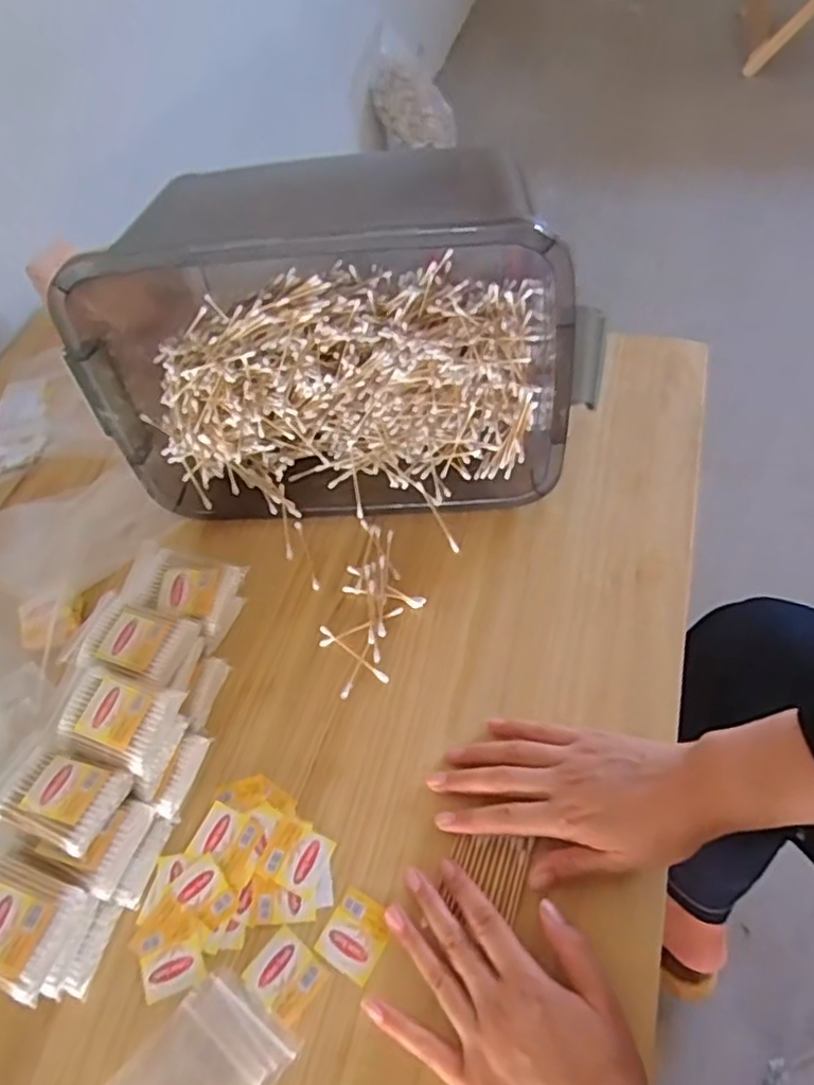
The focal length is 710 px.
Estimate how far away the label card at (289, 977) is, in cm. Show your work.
Edges: (310, 949), (262, 1005)
Physical size ~ 4.6 cm
Apparent size = sqrt((310 - 262)**2 + (1005 - 949)**2) = 74 px
Depth = focal length * physical size / apparent size = 710 * 4.6 / 74 = 44.1 cm
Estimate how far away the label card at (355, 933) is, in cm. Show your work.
Edges: (375, 900), (335, 970)
Physical size ~ 5.1 cm
Apparent size = sqrt((375 - 335)**2 + (970 - 900)**2) = 81 px
Depth = focal length * physical size / apparent size = 710 * 5.1 / 81 = 44.7 cm
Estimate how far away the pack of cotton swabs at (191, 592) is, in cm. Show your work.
Edges: (134, 562), (232, 602)
Physical size ~ 8.5 cm
Apparent size = sqrt((232 - 134)**2 + (602 - 562)**2) = 106 px
Depth = focal length * physical size / apparent size = 710 * 8.5 / 106 = 56.9 cm
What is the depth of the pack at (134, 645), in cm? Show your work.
Edges: (82, 625), (184, 658)
Physical size ~ 7.9 cm
Apparent size = sqrt((184 - 82)**2 + (658 - 625)**2) = 107 px
Depth = focal length * physical size / apparent size = 710 * 7.9 / 107 = 52.4 cm
